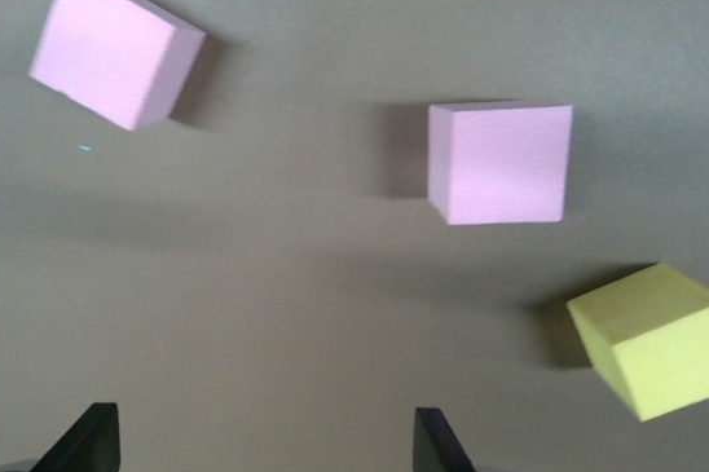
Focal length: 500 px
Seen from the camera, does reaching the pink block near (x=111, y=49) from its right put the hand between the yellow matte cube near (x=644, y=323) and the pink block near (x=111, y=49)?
yes
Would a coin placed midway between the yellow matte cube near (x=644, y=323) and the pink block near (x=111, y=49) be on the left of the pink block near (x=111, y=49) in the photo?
no
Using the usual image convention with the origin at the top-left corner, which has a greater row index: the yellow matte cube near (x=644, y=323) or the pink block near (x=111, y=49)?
the yellow matte cube
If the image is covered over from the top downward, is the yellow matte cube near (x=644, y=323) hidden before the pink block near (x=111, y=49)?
no
